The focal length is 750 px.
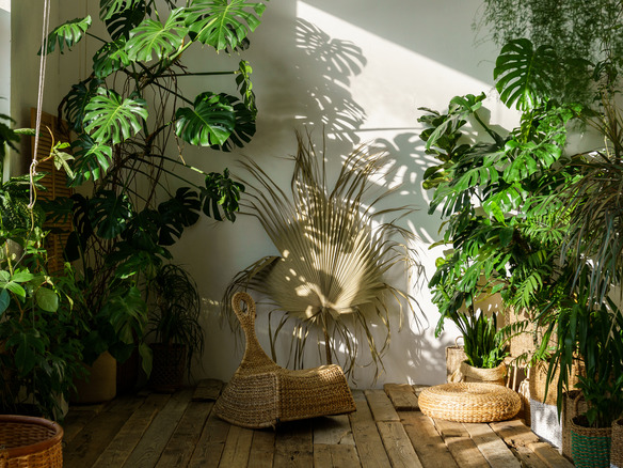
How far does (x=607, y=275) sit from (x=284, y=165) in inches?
101

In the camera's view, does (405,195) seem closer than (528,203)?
No

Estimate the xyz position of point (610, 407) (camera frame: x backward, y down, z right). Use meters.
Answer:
(-3.05, 0.71, 1.23)

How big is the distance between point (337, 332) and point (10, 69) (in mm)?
2444

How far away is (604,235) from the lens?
9.06 feet

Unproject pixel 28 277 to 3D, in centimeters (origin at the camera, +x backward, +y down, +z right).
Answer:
(-295, 17, -111)

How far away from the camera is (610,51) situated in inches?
108

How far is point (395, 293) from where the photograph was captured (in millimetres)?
4796

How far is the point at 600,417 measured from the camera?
10.1 feet

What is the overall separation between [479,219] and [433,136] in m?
0.57

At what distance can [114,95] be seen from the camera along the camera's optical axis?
12.3 ft

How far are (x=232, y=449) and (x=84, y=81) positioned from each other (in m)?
2.04

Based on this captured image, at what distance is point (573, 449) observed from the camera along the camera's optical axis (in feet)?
10.2

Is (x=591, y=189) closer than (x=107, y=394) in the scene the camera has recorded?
Yes

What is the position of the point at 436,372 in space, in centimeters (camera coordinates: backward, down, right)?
(-483, 89, 81)

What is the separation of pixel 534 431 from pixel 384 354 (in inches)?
50.2

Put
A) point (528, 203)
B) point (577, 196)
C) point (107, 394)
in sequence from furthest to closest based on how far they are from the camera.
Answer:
point (107, 394) → point (528, 203) → point (577, 196)

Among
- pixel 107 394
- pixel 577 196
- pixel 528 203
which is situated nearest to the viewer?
pixel 577 196

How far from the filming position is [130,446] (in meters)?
3.51

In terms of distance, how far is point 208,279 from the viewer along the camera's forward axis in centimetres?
482

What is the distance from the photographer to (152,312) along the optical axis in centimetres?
479

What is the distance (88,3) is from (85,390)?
239 cm

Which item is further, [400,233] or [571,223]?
[400,233]
